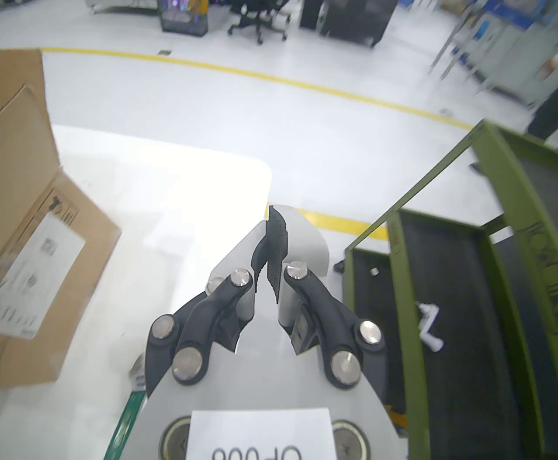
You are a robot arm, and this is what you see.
So how far is the green cart at x=441, y=305 from the point at x=98, y=56, in metres?
Roughly 2.98 m.
So how far is the point at x=330, y=244 from the point at x=136, y=69, in metres?
Roughly 2.15 m.
So how far is the point at x=277, y=220 from the point at x=376, y=148, in metres?
Roughly 1.76 m.
